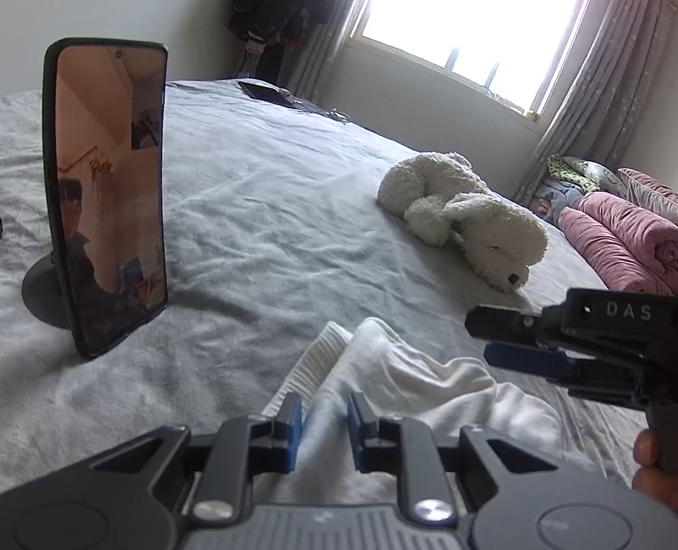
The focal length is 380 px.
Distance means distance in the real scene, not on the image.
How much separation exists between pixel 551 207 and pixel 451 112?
951 millimetres

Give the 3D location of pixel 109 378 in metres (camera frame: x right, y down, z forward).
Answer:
(-0.116, 0.050, 0.160)

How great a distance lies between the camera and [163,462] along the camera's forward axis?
0.066 metres

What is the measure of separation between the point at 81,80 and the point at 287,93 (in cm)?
145.8

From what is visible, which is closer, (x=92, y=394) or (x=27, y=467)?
(x=27, y=467)

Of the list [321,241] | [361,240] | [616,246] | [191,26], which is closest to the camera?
[321,241]

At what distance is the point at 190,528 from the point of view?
0.050 meters

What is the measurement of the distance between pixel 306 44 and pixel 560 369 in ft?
8.340

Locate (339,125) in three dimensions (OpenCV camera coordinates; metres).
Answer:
(0.005, -0.523, 1.243)

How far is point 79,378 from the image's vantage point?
0.150 m

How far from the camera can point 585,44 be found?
1786mm

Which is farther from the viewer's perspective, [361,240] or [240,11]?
[240,11]

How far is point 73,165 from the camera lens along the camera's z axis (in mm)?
134

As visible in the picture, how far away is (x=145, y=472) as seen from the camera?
6.1cm

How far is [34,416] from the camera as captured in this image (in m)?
0.120

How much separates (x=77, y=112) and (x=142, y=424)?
146 millimetres

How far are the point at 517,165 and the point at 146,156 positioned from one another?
2.579 metres

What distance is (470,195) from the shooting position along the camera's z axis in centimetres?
49.6

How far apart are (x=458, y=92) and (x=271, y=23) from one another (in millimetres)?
1271

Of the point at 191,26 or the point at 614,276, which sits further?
the point at 191,26

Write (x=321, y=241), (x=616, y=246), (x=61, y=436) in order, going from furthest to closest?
1. (x=616, y=246)
2. (x=321, y=241)
3. (x=61, y=436)

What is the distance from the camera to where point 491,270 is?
47.4 centimetres

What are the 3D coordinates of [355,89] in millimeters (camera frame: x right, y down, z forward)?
(121, -1272, 2351)
